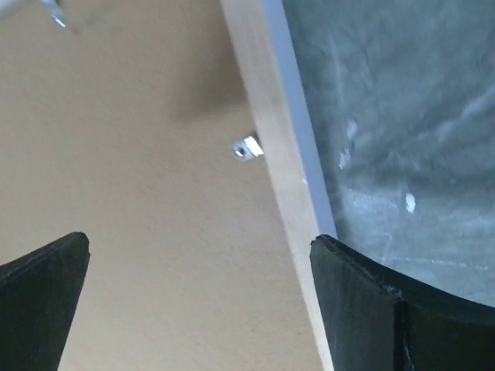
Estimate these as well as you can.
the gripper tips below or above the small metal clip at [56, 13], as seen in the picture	Below
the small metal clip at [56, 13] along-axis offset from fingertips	11.9 centimeters
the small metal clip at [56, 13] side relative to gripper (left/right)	Left
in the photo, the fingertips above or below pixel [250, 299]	Above
